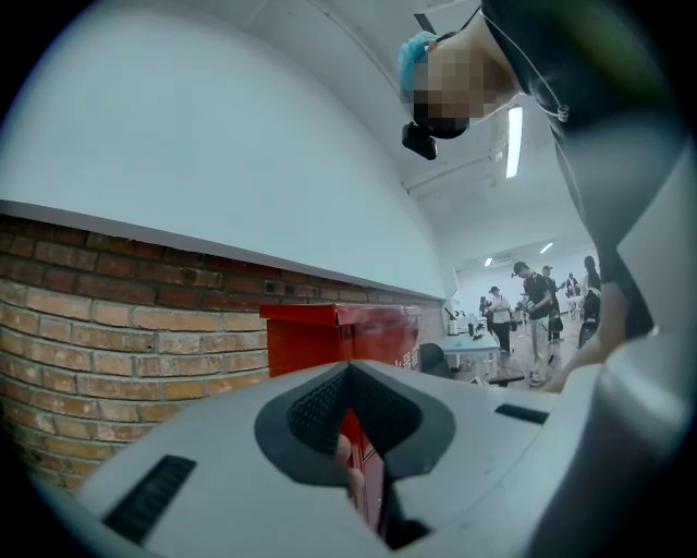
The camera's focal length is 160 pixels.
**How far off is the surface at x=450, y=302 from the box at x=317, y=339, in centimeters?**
Approx. 318 cm.

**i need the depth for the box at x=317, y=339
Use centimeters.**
Approx. 19 cm.

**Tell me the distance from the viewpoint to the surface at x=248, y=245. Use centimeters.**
Approx. 35 cm.

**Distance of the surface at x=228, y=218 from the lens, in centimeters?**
Approx. 32 cm.

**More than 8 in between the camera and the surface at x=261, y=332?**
Yep.

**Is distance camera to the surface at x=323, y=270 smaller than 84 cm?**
Yep.

